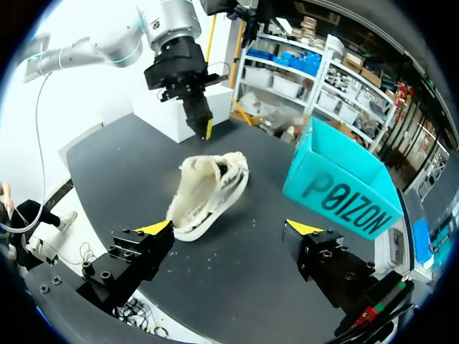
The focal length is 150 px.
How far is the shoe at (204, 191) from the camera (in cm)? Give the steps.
Actual size ≈ 11.9 cm
Edge pixels: (181, 168), (224, 211)
Apparent size = sqrt((224 - 181)^2 + (211 - 168)^2) = 61 px
Distance from the camera = focal length * actual size / apparent size = 150 * 11.9 / 61 = 29.3 cm
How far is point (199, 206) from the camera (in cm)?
30.8
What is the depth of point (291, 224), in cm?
10.3
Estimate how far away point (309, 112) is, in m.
1.855
